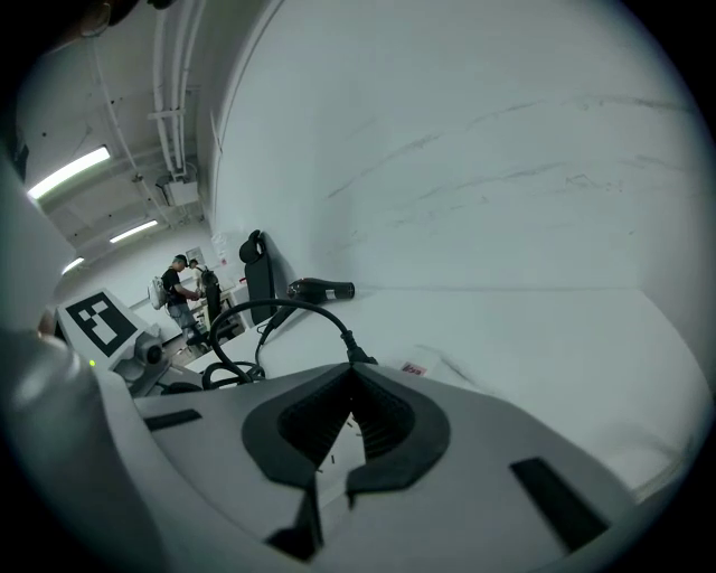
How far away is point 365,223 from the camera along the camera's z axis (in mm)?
437

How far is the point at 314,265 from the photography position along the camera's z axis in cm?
69.5

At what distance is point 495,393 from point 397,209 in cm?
36.8

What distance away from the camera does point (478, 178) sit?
230 mm

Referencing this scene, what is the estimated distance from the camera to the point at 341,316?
401 millimetres

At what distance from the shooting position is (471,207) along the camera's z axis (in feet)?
0.85

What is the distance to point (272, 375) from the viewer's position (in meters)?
0.25

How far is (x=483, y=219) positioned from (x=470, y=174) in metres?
0.09

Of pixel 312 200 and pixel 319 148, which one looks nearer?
pixel 319 148

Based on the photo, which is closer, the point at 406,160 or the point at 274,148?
the point at 406,160

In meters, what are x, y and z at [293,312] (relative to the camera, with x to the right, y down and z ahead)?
(-0.205, 0.097, 0.525)

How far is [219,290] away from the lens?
1.94 m

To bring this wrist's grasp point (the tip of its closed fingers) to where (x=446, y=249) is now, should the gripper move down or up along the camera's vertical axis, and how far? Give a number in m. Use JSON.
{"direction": "up", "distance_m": 0.124}

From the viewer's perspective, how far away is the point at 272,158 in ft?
1.96

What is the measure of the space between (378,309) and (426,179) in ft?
0.96

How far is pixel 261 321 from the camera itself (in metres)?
1.06

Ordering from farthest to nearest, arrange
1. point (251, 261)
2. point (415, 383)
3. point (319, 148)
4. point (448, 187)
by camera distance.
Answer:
1. point (251, 261)
2. point (319, 148)
3. point (448, 187)
4. point (415, 383)

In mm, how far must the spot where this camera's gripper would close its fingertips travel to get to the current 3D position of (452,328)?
197

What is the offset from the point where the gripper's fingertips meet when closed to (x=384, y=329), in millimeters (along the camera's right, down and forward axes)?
(56, 30, 187)

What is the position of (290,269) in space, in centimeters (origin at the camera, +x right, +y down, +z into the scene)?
(-36.4, -7.6, 88.5)

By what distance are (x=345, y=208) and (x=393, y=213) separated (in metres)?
0.16

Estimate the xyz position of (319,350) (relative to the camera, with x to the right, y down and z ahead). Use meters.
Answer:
(-0.068, 0.124, 0.291)

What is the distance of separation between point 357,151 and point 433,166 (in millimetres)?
198

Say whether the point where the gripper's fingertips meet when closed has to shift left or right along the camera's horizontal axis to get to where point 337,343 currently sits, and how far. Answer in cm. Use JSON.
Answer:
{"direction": "left", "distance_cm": 2.9}

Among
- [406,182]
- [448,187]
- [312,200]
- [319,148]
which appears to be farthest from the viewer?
[312,200]

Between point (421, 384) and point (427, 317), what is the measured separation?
8.87 inches
